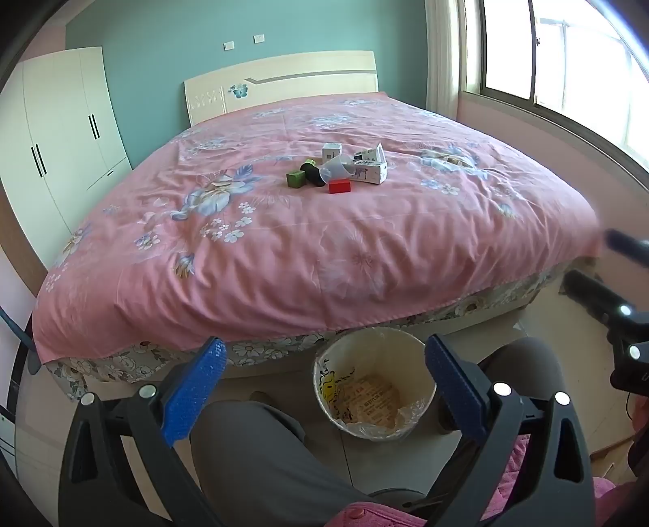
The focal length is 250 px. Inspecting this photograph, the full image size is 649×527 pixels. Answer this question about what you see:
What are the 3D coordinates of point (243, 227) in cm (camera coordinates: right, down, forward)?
(-13.8, -6.9, 38.8)

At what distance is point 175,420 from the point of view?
0.060 meters

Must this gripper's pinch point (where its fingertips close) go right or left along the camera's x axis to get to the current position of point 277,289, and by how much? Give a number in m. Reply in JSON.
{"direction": "left", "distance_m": 0.072}

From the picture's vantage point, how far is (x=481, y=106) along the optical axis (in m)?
1.366

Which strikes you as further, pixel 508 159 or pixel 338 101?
pixel 338 101

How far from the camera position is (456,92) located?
152.3 centimetres

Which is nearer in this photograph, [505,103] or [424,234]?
[424,234]

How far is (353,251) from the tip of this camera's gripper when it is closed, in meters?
0.246

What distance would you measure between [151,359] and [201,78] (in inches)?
90.84

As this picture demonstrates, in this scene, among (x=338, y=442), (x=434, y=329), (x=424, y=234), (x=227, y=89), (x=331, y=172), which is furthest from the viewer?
(x=227, y=89)

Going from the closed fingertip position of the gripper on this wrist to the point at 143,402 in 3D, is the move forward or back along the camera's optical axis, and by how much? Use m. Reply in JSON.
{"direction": "back", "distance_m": 0.074}

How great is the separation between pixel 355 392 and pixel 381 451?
203 millimetres

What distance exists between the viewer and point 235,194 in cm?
47.1

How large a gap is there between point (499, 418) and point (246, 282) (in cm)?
34.1

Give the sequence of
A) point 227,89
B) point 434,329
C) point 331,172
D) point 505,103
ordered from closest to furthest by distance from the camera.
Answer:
point 331,172 < point 434,329 < point 505,103 < point 227,89

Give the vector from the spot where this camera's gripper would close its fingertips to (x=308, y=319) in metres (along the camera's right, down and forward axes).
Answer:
(-0.030, 0.044, 0.257)

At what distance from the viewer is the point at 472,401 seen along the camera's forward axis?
0.063 meters

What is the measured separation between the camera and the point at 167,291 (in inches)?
12.92

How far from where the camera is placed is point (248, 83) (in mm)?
1652

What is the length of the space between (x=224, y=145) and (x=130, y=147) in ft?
6.612

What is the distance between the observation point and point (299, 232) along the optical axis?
0.370 meters

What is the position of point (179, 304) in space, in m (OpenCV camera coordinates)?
(-0.226, 0.053, 0.329)

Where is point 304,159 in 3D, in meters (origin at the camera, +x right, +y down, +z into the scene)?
(-0.061, -0.285, 0.600)

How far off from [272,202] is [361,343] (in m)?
0.362

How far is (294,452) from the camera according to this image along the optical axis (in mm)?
255

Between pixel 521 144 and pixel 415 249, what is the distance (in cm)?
163.2
